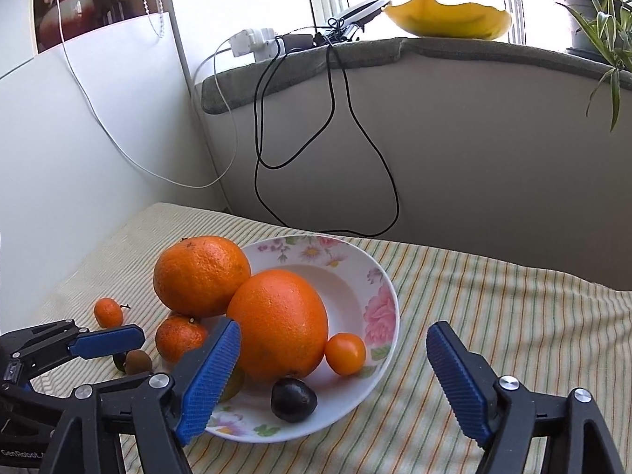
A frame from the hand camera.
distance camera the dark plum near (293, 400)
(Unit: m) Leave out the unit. 0.131
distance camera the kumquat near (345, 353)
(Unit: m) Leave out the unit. 0.148
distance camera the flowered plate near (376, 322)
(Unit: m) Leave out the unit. 0.179
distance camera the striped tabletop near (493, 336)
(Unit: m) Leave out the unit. 0.175
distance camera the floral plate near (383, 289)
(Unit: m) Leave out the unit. 0.192
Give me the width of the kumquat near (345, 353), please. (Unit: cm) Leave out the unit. 2.3
